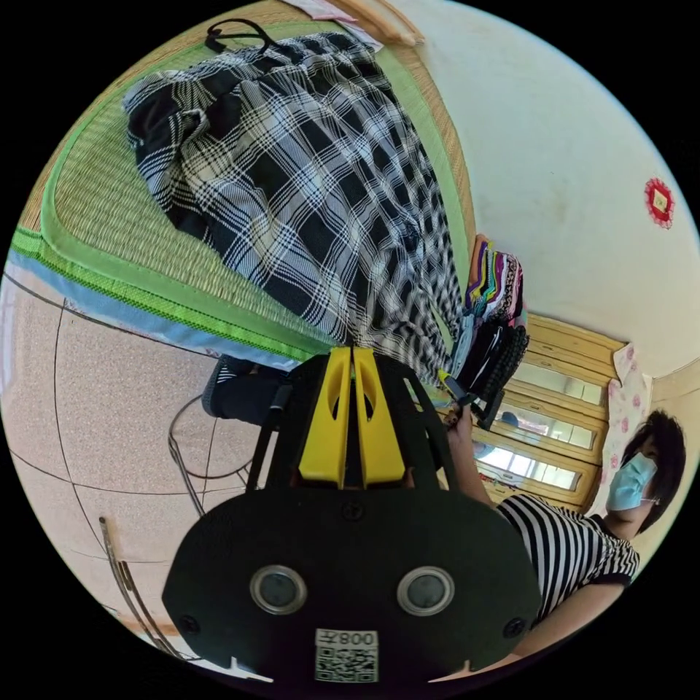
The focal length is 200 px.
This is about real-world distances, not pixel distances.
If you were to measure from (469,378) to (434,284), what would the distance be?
0.56m

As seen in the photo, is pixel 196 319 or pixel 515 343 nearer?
pixel 196 319

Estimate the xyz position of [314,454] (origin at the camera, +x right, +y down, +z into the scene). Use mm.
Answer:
(-14, 35, 66)

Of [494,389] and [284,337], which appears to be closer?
[284,337]

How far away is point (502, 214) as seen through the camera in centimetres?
62.8

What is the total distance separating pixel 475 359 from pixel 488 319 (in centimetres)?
22.9

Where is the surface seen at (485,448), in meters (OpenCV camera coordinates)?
(1.218, 0.861, 1.564)

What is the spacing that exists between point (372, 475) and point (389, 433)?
18 millimetres

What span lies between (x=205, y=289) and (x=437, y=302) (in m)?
0.50

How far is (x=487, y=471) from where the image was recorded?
150.5 centimetres

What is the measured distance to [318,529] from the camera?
0.04 m

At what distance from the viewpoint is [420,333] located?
0.43 meters

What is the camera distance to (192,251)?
97mm

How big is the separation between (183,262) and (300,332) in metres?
0.12

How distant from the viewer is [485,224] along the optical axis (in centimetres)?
74.4

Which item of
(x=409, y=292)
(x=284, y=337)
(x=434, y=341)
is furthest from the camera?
(x=434, y=341)

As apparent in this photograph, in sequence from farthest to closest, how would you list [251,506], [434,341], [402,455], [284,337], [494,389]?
[494,389], [434,341], [284,337], [402,455], [251,506]

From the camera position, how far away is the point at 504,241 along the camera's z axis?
0.78 meters

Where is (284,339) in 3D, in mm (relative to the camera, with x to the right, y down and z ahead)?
(-62, -14, 177)

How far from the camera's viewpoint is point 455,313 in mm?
698

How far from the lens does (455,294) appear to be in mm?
636

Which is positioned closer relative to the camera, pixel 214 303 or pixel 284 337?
pixel 214 303

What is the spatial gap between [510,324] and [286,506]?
1073 millimetres
